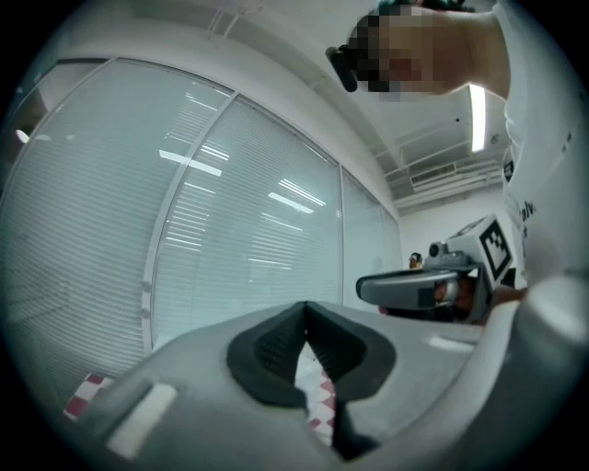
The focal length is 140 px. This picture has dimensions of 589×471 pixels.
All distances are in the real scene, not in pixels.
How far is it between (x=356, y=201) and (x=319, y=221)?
0.761 m

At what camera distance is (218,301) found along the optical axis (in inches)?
20.91

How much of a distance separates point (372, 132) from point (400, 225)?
2144 mm

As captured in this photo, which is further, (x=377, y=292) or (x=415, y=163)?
(x=415, y=163)

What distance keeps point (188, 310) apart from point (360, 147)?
2841 millimetres

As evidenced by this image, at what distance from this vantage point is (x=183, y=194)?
50.7 cm

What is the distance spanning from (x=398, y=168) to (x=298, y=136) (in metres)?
2.528

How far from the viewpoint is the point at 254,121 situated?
815 mm

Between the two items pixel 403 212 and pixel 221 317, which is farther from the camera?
pixel 403 212

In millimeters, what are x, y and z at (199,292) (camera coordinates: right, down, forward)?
(-410, 246, 489)

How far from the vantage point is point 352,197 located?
1475 mm

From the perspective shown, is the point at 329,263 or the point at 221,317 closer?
the point at 221,317

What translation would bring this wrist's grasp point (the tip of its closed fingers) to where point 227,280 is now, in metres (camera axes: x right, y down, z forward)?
(-0.321, 0.153, 0.467)

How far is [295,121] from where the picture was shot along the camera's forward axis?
109.3 centimetres

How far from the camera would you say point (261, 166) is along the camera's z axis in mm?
799

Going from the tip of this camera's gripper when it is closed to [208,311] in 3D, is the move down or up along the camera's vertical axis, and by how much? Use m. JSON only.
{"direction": "down", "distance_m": 0.277}

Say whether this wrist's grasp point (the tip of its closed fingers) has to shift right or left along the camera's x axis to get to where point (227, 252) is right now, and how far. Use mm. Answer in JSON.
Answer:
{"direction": "left", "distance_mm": 327}

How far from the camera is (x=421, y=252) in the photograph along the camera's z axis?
2356 millimetres

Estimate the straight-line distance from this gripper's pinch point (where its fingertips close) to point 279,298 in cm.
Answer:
68.8

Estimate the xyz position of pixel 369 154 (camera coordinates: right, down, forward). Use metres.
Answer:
(1.406, -1.564, 2.286)

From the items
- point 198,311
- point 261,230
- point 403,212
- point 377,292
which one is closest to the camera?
point 377,292

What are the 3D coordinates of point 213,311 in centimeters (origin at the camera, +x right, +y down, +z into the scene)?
(-36.1, 33.5, 50.9)

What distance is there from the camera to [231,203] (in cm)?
64.8

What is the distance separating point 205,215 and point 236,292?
1.248 feet

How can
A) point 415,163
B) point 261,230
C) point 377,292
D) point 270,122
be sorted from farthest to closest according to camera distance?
1. point 415,163
2. point 270,122
3. point 261,230
4. point 377,292

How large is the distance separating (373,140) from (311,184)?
224.0 centimetres

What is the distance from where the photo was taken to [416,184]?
83.54 inches
